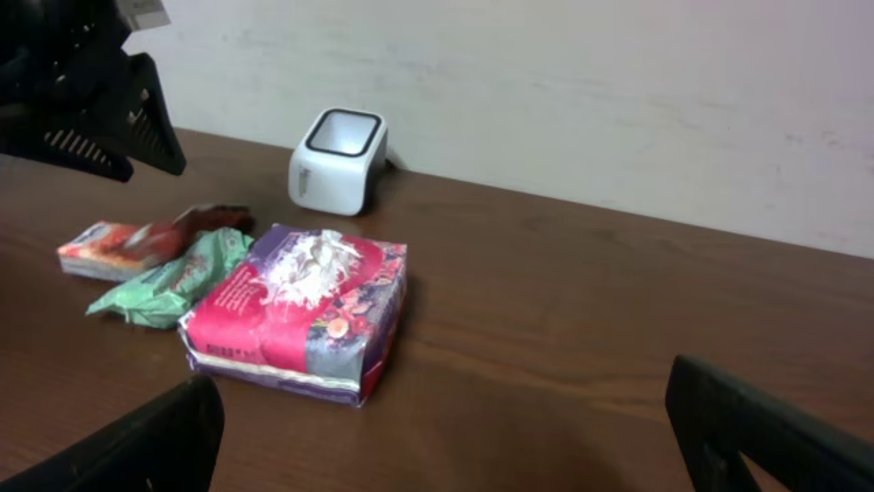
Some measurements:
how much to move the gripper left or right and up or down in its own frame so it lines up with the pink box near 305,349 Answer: The in-plane displacement from the gripper axis to the pink box near 305,349 amounts to 7.6 cm left and 9.2 cm down.
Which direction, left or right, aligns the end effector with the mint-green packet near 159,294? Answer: Confirmed: left.
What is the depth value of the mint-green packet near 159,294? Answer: 30.6 cm or so.
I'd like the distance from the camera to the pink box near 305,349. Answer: The camera is 25.9 cm from the pink box near 305,349.
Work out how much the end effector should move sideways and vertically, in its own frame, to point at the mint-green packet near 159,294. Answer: Aligning the claw with the mint-green packet near 159,294 in the tool frame takes 19.2 cm left and 8.8 cm down.
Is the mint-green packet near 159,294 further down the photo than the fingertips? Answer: No.
